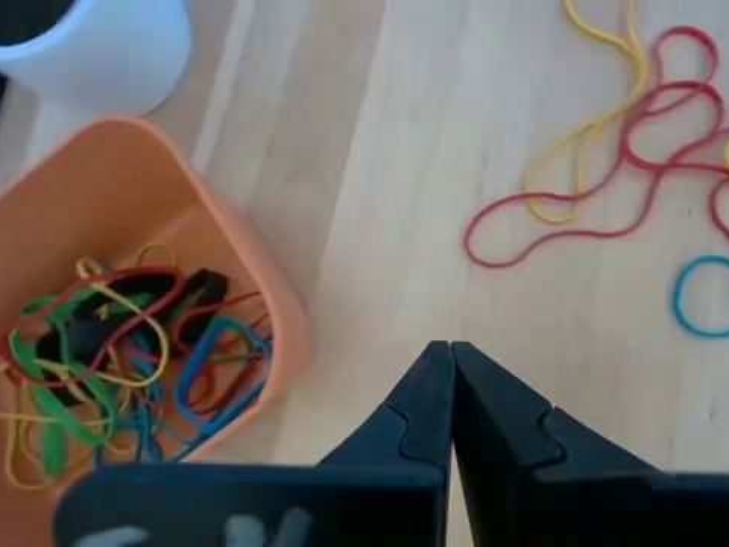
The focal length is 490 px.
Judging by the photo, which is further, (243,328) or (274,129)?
(274,129)

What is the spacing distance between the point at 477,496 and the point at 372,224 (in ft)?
0.644

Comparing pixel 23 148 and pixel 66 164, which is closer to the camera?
pixel 66 164

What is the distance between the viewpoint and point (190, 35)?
30.5cm

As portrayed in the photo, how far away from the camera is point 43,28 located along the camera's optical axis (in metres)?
0.245

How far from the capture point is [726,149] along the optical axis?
227 mm

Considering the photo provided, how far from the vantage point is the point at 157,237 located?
0.286 meters

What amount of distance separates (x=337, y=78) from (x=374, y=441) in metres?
0.257

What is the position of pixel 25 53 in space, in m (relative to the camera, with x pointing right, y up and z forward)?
(-0.161, 0.104, 0.241)

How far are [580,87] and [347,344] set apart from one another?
181mm

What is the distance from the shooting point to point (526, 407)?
0.072 m

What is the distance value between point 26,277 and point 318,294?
5.98 inches

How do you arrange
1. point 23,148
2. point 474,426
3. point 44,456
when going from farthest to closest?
point 23,148
point 44,456
point 474,426

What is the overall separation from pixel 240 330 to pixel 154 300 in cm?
4.6

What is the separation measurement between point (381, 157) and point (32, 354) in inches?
8.28

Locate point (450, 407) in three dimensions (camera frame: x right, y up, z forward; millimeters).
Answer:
(13, -20, 73)

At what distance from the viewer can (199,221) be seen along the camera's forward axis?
283 millimetres

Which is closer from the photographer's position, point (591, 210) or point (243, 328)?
point (591, 210)

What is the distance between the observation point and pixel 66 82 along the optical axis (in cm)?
26.4

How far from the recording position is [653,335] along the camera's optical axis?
226 mm

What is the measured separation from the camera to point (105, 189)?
0.245 metres

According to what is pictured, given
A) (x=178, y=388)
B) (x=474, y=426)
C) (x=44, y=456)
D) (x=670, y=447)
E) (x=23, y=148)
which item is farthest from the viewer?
(x=23, y=148)

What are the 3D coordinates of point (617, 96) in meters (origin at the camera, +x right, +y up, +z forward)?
(0.130, 0.091, 0.246)
